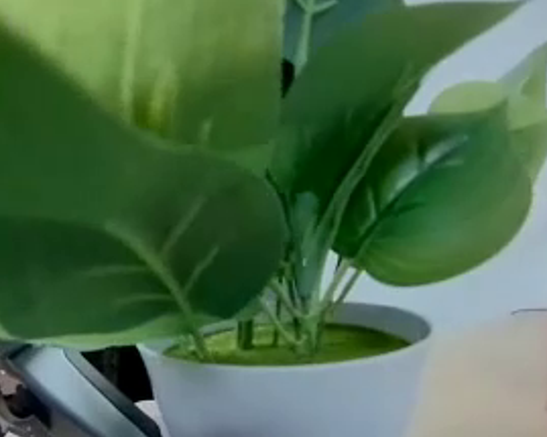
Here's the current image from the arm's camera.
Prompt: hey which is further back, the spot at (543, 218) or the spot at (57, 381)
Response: The spot at (543, 218).

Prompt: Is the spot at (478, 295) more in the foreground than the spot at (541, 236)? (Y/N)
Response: N.

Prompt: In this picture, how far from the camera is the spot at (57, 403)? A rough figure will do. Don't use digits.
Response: Eighty-six millimetres.

